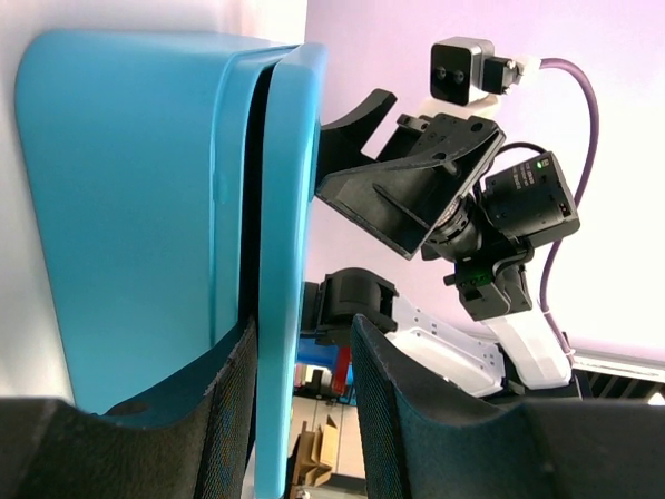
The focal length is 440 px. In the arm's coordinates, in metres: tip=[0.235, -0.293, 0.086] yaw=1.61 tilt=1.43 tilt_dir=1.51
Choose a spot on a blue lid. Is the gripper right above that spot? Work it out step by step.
Blue lid: pixel (290, 223)
Going straight down, the gripper lands at: (85, 295)
Gap right in the image ≈ 0.010 m
Gap up in the image ≈ 0.040 m
Image right, in the arm's axes = (cos(yaw), sin(yaw)) = (cos(1.61), sin(1.61)) = (-0.039, 0.999)
Image up, in the arm's axes = (-sin(yaw), cos(yaw)) = (-0.999, -0.039)
Move = gap right * image right + gap up * image up = 0.010 * (-0.039, 0.999) + 0.040 * (-0.999, -0.039) = (-0.040, 0.008) m
Goal = tip + move = (0.235, -0.293) + (-0.040, 0.008) = (0.195, -0.285) m
Distance to move = sqrt((-0.040)^2 + 0.008^2) = 0.041 m
Lined up (within 0.02 m)? 0.041 >= 0.02, so no
